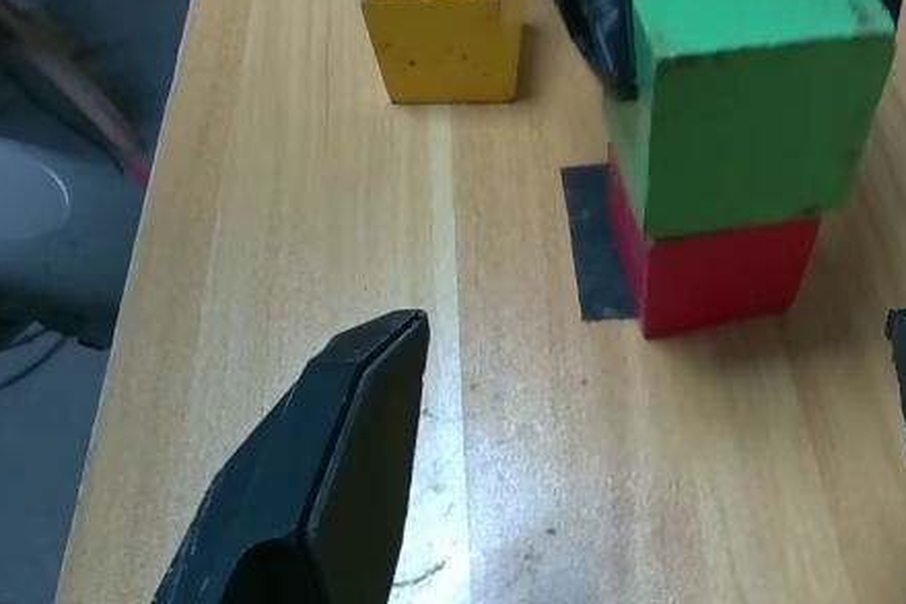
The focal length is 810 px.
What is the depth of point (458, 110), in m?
0.25
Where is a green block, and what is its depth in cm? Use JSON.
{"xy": [764, 40], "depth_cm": 12.6}
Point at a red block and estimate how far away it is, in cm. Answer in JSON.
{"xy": [738, 275], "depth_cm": 19.1}
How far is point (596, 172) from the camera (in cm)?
23.7
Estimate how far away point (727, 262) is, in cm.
18.5
